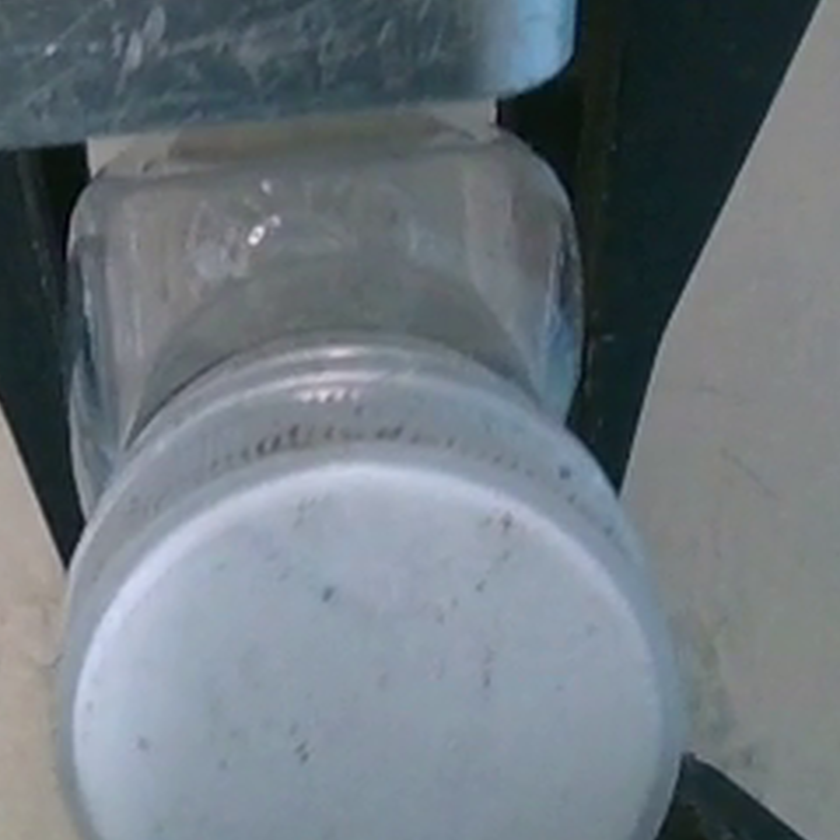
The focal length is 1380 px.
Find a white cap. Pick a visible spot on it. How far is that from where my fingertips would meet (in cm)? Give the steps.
Where the fingertips would meet: pixel (259, 834), depth ~ 9.6 cm
White cap: pixel (372, 691), depth ~ 8.0 cm
Forward = object depth - fingertip depth = 8.0 - 9.6 = -1.6 cm
Right of the fingertips ~ 0.6 cm
Down from the fingertips ~ -1.4 cm
Total distance = sqrt(forward**2 + right**2 + down**2) = sqrt((-1.6)**2 + 0.6**2 + (-1.4)**2) = 2.2 cm
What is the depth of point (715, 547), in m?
0.568
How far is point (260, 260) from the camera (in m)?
0.127
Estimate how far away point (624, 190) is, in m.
0.136
